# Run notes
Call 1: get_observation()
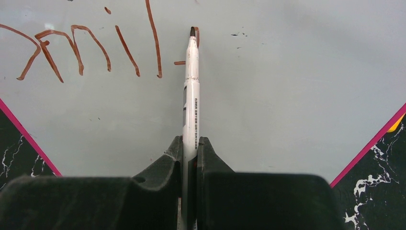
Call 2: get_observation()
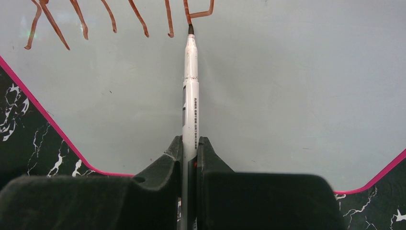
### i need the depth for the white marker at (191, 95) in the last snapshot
About 12.5 centimetres

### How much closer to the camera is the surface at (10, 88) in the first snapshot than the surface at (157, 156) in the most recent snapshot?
7.0 centimetres

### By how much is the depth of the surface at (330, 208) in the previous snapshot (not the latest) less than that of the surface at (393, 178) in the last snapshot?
23.7 centimetres

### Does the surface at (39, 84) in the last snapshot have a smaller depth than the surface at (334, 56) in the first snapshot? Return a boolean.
False

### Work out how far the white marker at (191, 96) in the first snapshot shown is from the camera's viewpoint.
About 12.5 centimetres

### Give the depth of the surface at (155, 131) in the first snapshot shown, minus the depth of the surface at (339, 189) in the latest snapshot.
-4.3 centimetres

